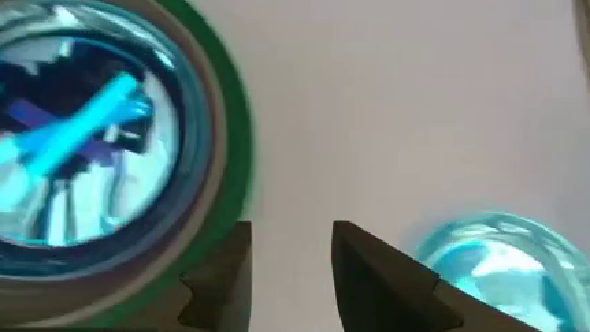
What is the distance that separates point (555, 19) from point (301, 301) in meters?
0.32

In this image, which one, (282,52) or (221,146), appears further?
(282,52)

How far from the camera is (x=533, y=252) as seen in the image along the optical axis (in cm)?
31.9

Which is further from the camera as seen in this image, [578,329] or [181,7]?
[578,329]

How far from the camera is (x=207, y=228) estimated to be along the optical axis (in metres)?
0.23

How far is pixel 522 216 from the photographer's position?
0.33 meters

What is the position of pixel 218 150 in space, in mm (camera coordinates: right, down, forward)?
(-43, -8, 244)

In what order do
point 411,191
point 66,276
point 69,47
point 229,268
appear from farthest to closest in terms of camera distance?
point 411,191 > point 69,47 > point 66,276 > point 229,268

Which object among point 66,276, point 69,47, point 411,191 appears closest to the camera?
point 66,276

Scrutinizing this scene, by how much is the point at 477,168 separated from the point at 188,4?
226 millimetres

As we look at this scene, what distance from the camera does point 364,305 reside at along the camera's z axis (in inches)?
3.33

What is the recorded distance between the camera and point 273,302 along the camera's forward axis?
0.26 metres

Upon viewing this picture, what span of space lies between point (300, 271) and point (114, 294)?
11.2cm

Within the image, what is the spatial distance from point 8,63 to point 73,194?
0.08 meters

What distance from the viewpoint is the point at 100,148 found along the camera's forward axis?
0.23 meters

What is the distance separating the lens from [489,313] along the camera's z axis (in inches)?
2.61

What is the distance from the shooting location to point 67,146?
0.22m

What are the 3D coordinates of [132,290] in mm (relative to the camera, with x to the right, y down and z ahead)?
(-77, 59, 203)

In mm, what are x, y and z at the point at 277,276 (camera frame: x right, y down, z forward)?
(-11, 66, 265)

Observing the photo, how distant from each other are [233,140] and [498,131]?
0.677 ft

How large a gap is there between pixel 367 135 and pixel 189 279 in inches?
9.82

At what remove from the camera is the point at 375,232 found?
0.954 feet
